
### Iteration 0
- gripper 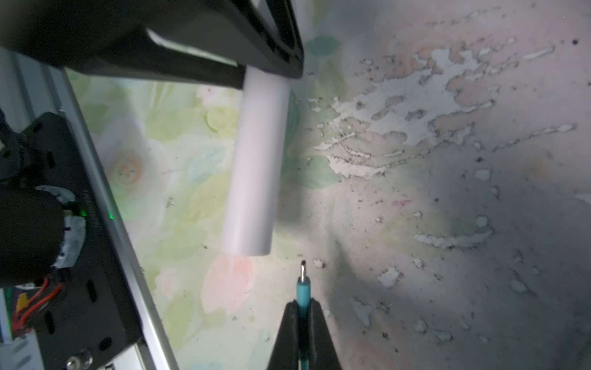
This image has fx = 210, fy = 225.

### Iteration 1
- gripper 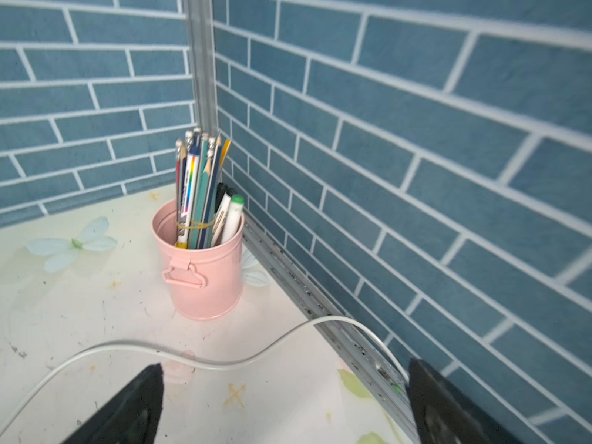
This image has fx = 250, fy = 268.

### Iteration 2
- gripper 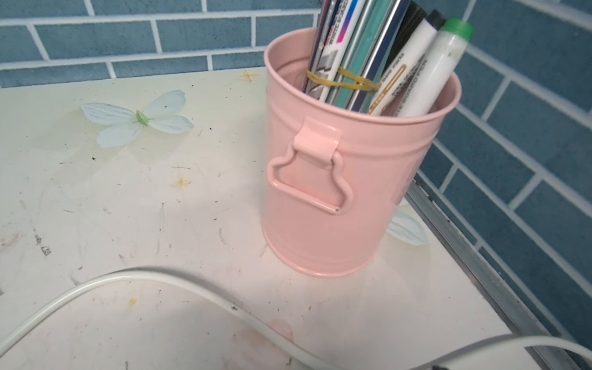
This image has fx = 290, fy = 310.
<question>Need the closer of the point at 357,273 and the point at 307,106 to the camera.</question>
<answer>the point at 307,106</answer>
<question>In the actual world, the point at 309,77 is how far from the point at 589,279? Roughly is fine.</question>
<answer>23 cm</answer>
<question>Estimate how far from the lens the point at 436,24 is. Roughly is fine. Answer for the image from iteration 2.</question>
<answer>15 cm</answer>
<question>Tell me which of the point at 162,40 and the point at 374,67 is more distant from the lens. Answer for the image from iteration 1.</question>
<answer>the point at 162,40</answer>
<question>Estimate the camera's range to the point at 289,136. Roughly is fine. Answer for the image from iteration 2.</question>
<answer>14 cm</answer>
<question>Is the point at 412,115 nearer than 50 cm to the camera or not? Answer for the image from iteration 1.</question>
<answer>yes</answer>
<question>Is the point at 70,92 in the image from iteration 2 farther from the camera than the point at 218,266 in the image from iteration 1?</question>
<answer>yes</answer>
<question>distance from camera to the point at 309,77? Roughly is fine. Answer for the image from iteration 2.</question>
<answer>16 cm</answer>
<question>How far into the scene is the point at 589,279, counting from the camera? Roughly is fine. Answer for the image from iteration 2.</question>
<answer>21 cm</answer>
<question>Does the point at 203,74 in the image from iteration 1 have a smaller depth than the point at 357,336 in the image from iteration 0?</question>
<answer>no</answer>
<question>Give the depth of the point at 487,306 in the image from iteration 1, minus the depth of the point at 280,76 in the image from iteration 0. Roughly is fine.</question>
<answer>12 cm</answer>
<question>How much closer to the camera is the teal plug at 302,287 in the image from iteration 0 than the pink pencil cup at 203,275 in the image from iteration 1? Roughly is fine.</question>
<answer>16 cm</answer>
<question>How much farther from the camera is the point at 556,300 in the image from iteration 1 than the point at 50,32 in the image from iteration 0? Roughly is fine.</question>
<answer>13 cm</answer>
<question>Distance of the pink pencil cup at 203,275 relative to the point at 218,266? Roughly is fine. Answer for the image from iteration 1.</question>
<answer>2 cm</answer>
